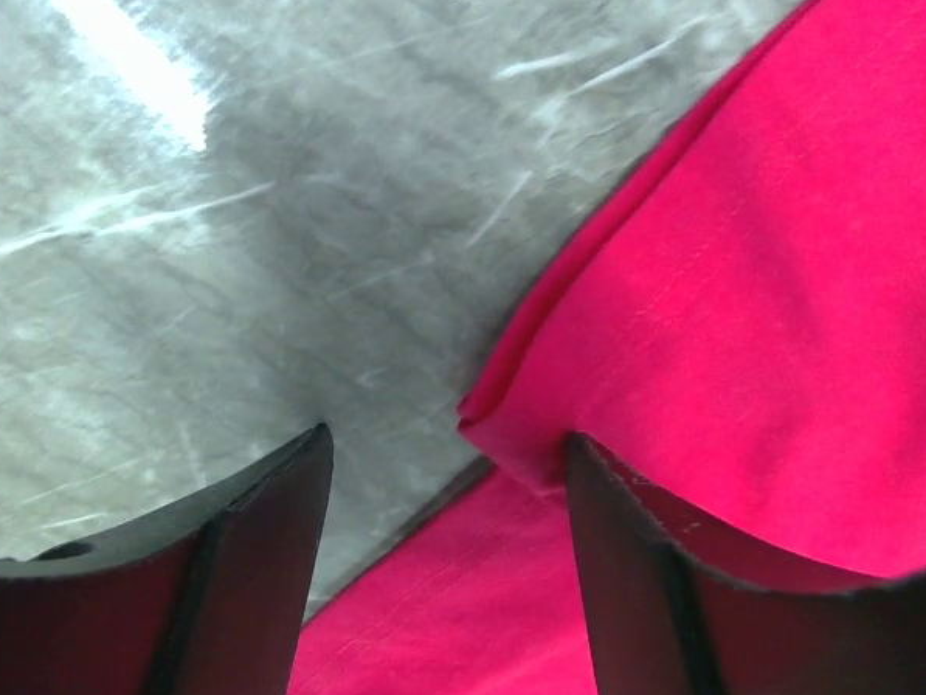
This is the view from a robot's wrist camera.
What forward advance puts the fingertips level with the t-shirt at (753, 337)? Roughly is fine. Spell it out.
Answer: twenty-four millimetres
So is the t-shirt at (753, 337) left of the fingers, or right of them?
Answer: right
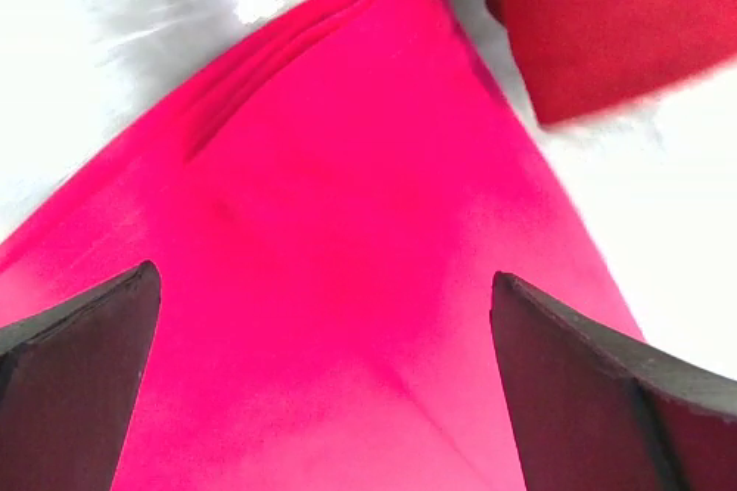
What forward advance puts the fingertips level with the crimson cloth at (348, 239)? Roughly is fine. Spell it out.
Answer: fifty-five millimetres
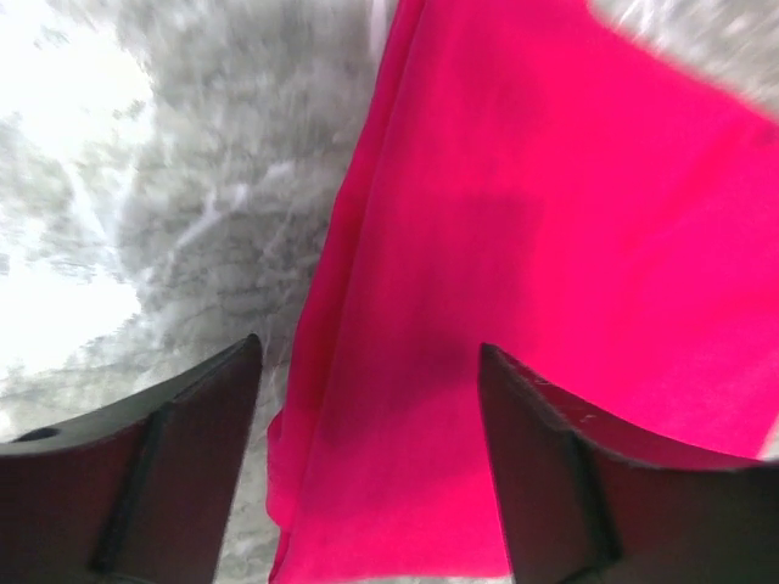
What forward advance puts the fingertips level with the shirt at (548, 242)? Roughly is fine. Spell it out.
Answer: thirty-seven millimetres
